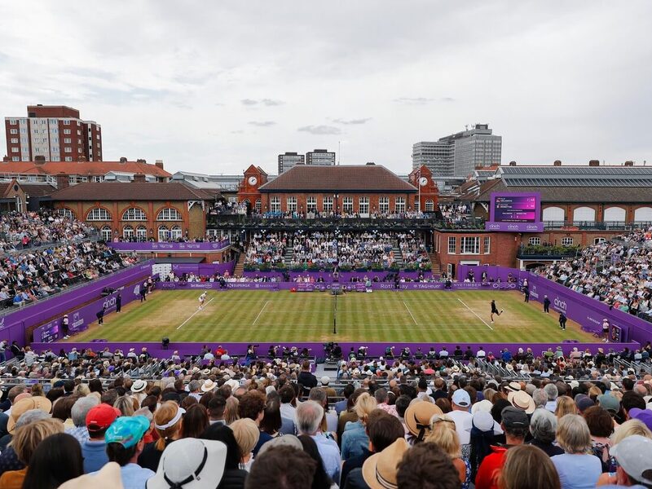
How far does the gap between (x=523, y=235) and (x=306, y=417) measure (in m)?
48.9

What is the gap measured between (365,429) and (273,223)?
2006 inches

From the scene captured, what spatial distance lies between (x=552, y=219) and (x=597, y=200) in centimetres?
505

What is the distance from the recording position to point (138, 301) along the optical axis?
4069 centimetres

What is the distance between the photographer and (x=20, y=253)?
37281 millimetres

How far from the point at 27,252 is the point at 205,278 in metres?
14.3

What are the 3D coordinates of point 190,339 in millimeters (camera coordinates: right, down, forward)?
(-7525, 5274, 29041)

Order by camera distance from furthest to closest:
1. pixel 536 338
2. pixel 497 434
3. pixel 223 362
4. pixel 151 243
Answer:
pixel 151 243 → pixel 536 338 → pixel 223 362 → pixel 497 434

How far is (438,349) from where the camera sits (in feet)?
80.8

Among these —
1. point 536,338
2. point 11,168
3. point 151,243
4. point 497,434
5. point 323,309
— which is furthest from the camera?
point 11,168

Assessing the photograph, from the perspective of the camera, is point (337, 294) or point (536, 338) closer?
point (536, 338)

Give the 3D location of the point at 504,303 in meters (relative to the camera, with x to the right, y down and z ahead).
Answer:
(13.49, 4.48, 38.96)

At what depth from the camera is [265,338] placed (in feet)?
95.7

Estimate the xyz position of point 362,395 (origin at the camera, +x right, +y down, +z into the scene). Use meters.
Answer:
(0.55, 2.31, 7.90)

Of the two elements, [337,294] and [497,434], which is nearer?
[497,434]

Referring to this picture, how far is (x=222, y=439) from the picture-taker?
5.09 metres

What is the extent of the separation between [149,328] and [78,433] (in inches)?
1044

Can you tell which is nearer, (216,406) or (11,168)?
(216,406)

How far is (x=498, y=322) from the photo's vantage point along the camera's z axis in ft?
108

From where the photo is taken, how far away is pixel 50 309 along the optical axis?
2981cm

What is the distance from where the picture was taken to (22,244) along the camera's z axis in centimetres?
3852

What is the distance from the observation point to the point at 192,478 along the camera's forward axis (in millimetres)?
4222

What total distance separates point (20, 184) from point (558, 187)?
56.7 m
